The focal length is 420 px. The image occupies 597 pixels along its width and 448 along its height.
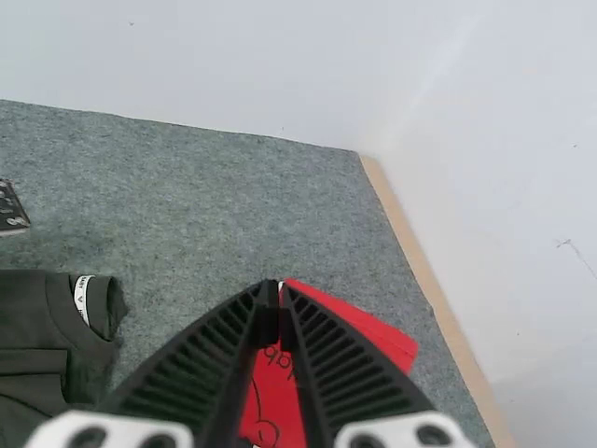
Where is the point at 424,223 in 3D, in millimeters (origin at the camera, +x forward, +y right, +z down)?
(634, 195, 4)

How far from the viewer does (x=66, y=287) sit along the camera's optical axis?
0.38 m

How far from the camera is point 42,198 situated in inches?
17.17

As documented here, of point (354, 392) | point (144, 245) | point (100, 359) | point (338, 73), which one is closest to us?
point (354, 392)

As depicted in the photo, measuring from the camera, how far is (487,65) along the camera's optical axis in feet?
1.73

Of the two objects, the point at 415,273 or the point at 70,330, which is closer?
the point at 70,330

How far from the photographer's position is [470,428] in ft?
1.51

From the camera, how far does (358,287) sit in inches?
20.68

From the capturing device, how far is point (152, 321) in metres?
0.40

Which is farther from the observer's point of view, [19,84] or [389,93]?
[389,93]

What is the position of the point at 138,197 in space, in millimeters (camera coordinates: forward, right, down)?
(481, -177, -26)

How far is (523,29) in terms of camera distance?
0.48 meters

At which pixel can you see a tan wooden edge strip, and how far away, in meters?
(420, 271), 0.598 meters

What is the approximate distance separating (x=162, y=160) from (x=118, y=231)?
0.12m

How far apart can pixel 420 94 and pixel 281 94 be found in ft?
0.67

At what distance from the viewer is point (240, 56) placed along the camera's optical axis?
0.51m

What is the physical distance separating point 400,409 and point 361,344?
0.064 feet

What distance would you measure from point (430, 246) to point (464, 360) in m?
0.16
